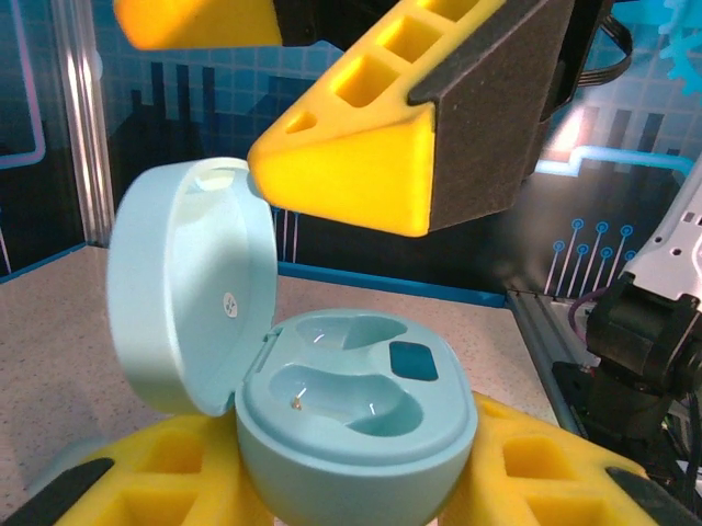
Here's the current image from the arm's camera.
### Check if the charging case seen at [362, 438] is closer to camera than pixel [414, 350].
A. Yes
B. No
A

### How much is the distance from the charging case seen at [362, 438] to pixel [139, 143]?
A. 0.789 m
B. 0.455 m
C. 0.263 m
A

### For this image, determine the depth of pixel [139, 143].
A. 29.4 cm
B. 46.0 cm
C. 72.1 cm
C

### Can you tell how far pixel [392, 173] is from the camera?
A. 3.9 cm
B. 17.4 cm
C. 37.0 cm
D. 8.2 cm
D

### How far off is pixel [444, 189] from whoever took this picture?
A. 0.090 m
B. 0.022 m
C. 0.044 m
A

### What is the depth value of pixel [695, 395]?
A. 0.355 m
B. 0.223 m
A

